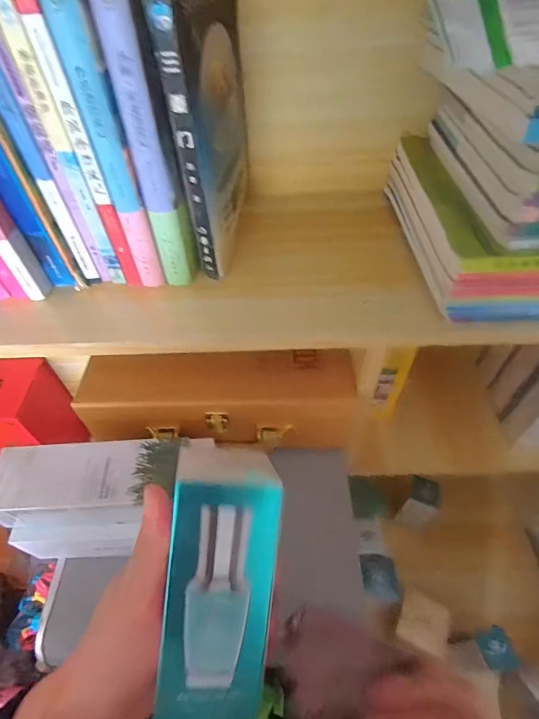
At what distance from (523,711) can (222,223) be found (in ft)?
2.468

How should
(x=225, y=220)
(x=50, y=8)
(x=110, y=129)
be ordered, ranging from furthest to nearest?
(x=225, y=220), (x=110, y=129), (x=50, y=8)

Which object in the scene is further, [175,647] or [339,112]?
[339,112]

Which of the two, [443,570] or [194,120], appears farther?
[443,570]

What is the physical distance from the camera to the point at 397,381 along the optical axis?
0.498 m

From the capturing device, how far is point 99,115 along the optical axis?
0.249 meters

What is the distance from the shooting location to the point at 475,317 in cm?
31.4

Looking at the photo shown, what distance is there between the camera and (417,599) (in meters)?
0.622

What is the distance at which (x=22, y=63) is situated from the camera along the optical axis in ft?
0.760

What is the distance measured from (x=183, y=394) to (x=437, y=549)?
64.8 centimetres

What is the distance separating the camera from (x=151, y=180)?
28.3cm

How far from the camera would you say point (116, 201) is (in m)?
0.296

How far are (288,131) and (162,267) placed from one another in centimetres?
19.9

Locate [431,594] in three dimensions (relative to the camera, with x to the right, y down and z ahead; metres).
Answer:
(0.292, 0.427, 0.737)

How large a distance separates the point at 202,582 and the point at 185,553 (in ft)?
0.050

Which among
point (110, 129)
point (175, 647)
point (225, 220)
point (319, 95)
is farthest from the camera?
point (319, 95)

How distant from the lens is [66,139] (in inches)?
10.41

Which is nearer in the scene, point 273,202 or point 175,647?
point 175,647

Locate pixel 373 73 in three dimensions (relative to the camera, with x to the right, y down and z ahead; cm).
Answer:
(9.8, -27.2, 38.0)

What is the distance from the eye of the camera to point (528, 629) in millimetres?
649

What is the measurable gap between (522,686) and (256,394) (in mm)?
593

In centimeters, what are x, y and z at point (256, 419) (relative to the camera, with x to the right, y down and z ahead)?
(-1.4, 6.0, 40.3)

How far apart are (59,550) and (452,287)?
1.364 feet
